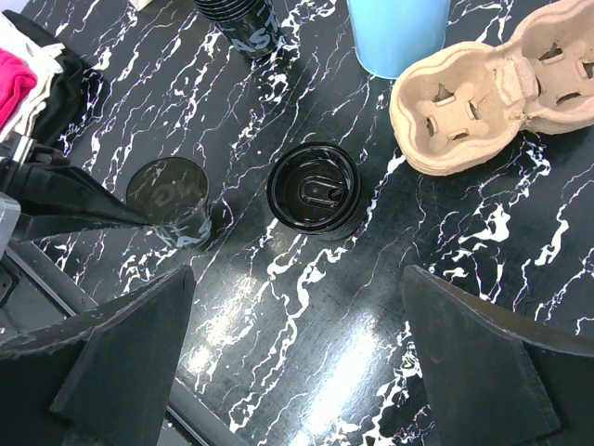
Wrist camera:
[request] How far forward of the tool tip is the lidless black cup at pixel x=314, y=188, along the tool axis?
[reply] That'd be 0.177 m.
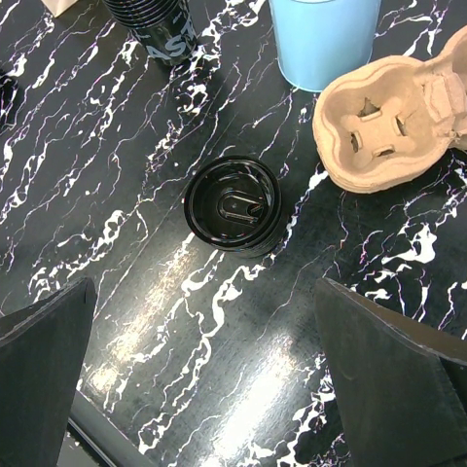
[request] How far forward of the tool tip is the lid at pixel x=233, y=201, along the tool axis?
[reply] That'd be 0.177 m.
